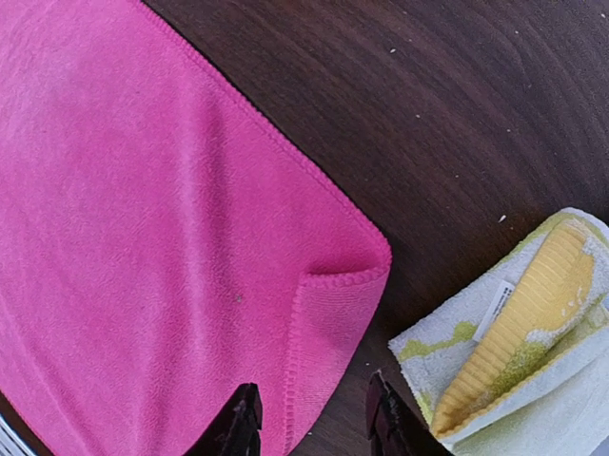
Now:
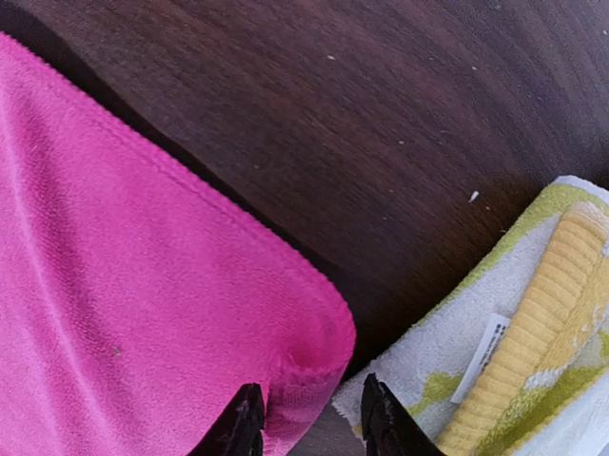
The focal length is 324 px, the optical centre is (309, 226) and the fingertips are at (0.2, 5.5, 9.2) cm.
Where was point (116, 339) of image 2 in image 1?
[241, 288]
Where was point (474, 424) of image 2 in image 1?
[489, 360]
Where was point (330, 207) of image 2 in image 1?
[409, 212]
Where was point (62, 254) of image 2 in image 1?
[218, 216]
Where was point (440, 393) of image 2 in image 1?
[464, 334]
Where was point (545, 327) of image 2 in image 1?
[540, 295]
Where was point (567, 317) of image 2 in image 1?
[556, 291]
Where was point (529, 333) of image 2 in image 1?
[528, 297]
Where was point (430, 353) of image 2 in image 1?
[459, 309]
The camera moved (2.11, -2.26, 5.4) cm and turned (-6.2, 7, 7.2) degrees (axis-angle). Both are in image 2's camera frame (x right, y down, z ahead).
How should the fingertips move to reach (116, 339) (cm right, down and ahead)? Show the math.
Match in image 1: (241, 288)
Lens distortion: too large to triangulate
Estimated depth ≈ 9.9 cm
Right of the camera ≈ -7.1 cm
Down from the camera ≈ 4.2 cm
From the fingertips = (right, down, depth) - fingertips = (-7.1, 4.2, 9.9) - (0.2, 5.5, 9.2) = (-7.3, -1.3, 0.7) cm
Between the fingers? no
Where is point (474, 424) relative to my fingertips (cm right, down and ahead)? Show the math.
Match in image 1: (489, 360)
Lens distortion: too large to triangulate
Estimated depth ≈ 7.8 cm
Right of the camera ≈ 5.1 cm
Down from the camera ≈ 6.2 cm
From the fingertips = (right, down, depth) - fingertips = (5.1, 6.2, 7.8) - (0.2, 5.5, 9.2) = (4.9, 0.7, -1.4) cm
Between the fingers? maybe
